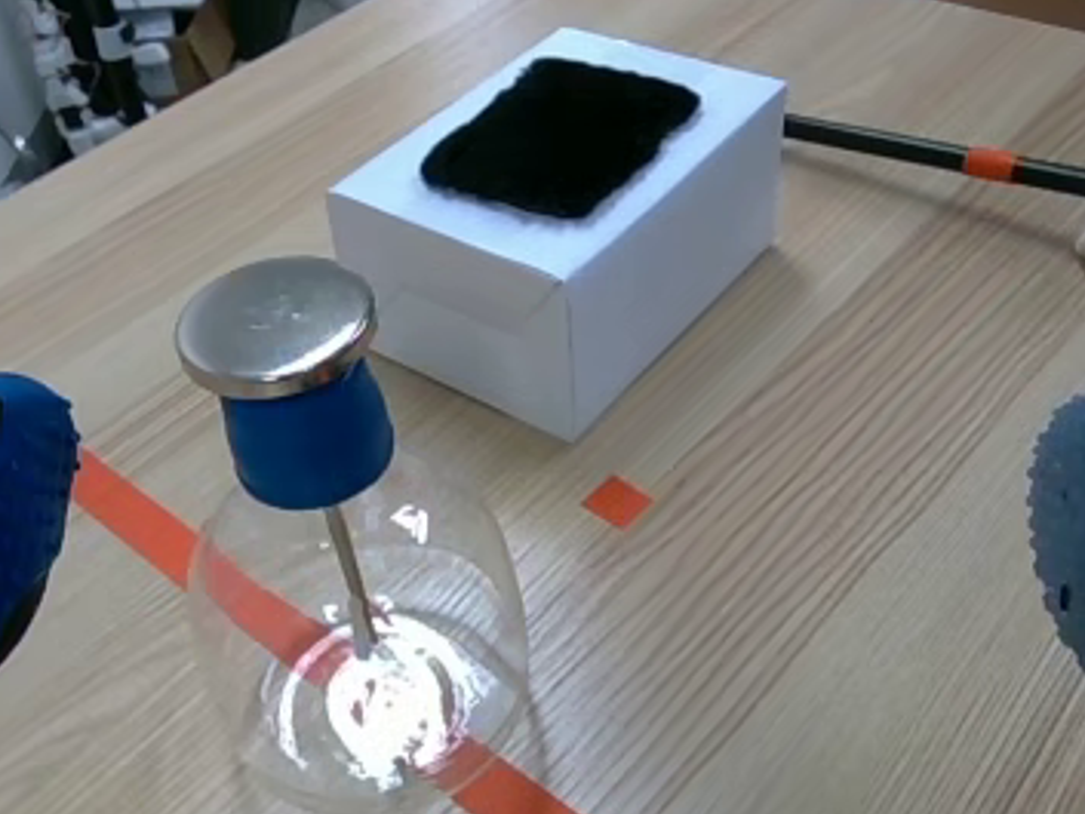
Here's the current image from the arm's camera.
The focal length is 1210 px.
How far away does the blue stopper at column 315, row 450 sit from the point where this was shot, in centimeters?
28.3 centimeters.

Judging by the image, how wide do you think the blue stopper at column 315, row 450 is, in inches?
1.5 inches.

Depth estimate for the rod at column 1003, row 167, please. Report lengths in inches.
20.1 inches.

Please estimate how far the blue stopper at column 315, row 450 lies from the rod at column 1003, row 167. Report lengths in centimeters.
37.1 centimeters.

